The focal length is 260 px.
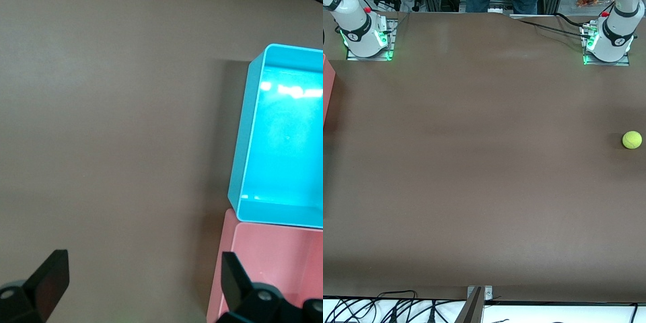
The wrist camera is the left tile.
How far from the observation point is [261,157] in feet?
1.898

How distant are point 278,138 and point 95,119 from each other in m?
0.400

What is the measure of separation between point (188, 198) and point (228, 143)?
15.4 centimetres

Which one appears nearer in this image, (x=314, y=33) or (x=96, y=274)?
(x=314, y=33)

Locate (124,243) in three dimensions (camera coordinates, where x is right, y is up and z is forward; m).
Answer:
(-0.087, -0.193, 0.609)

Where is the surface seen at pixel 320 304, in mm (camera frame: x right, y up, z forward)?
(59, -53, 95)

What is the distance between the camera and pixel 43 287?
11.9 centimetres

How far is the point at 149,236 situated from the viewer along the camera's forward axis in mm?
607

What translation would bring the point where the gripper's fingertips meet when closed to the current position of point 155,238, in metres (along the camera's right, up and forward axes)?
(-0.006, -0.120, 0.445)

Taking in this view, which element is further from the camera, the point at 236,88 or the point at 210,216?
the point at 210,216

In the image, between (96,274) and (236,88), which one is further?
(96,274)

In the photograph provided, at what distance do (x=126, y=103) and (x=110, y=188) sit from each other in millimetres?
191

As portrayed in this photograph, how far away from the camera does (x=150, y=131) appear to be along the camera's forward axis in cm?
56.1

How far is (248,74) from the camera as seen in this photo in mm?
537

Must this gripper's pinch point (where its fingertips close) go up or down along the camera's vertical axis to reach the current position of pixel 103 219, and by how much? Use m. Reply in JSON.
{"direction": "down", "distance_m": 0.071}

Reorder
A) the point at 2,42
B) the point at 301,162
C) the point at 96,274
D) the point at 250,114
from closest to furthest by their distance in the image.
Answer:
the point at 250,114
the point at 2,42
the point at 301,162
the point at 96,274

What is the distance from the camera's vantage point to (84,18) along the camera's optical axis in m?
0.516

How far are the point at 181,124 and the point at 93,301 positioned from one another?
47.9 cm

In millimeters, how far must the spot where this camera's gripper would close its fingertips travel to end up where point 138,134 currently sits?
417

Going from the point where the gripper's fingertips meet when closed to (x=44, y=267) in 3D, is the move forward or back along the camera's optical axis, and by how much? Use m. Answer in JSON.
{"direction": "back", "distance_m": 0.035}

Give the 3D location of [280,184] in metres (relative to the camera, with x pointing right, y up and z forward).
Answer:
(0.272, -0.052, 0.591)

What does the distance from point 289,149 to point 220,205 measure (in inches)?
7.83

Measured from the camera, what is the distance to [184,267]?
625 millimetres

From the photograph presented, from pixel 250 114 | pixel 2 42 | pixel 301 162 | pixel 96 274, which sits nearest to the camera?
pixel 250 114

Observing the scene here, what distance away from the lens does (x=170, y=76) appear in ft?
1.774

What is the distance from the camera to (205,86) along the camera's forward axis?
1.793 ft

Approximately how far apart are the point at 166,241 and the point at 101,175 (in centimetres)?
21.6
